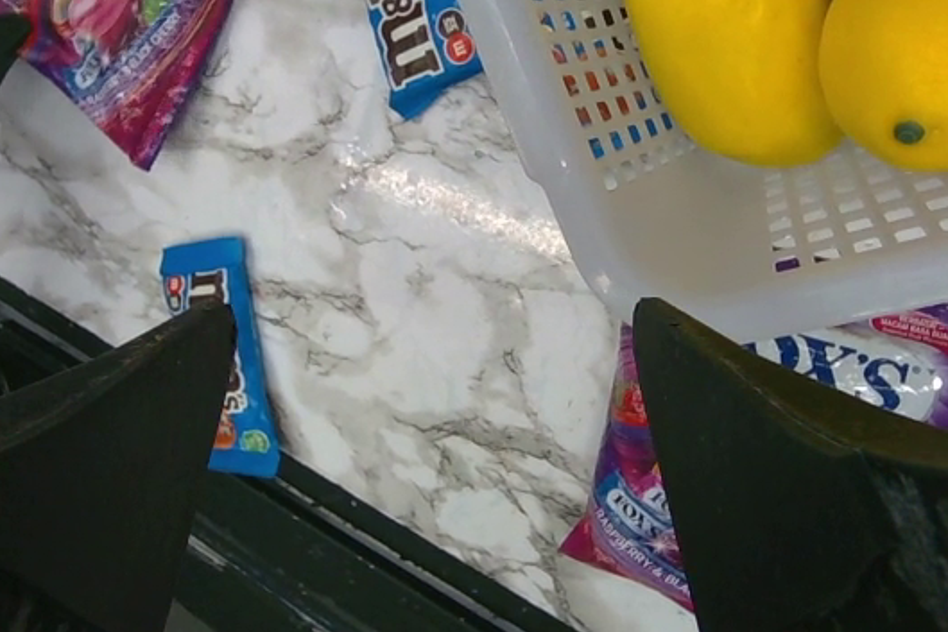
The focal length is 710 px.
Input: To start with the rightmost of the two items in the image, which should the arm pick up, the round yellow fruit at pixel [925, 29] or the blue packet at pixel [427, 49]?
Output: the round yellow fruit
Input: To push the blue packet at pixel [427, 49] closer to the round yellow fruit at pixel [925, 29], which way in the camera image should the gripper shove it, right or left?
Output: right
Input: Suppose one were moved onto the camera's line of sight to the other, both keeping their distances. Which of the blue packet at pixel [427, 49] or the round yellow fruit at pixel [925, 29] would do the blocking?
Output: the round yellow fruit
Input: First claim: the round yellow fruit at pixel [925, 29] is nearer the camera than the blue packet at pixel [427, 49]. Second claim: the blue packet at pixel [427, 49] is nearer the camera than the round yellow fruit at pixel [925, 29]. Which is true, the second claim or the first claim?
Output: the first claim
